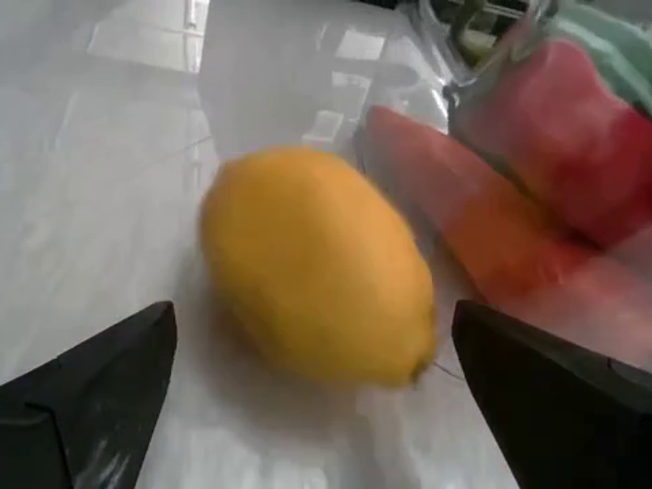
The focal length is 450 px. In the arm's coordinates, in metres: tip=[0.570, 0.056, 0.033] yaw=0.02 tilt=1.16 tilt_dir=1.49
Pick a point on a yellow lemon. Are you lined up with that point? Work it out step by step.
Yellow lemon: pixel (317, 265)
Going straight down, the gripper lands at: (313, 323)
Offset right in the picture ≈ -0.001 m
Offset up in the picture ≈ 0.010 m
Picture right, in the arm's axes = (cos(yaw), sin(yaw)) = (cos(0.02), sin(0.02)) = (1.000, 0.020)
Picture up, in the arm's axes = (-sin(yaw), cos(yaw)) = (-0.020, 1.000)
Move = offset right × picture right + offset up × picture up = -0.001 × (1.000, 0.020) + 0.010 × (-0.020, 1.000) = (-0.001, 0.010) m
Target = tip + move = (0.570, 0.056) + (-0.001, 0.010) = (0.569, 0.066) m
Length of the move = √((-0.001)² + 0.010²) = 0.010 m
Lined up (within 0.02 m)? 0.010 < 0.02, so yes
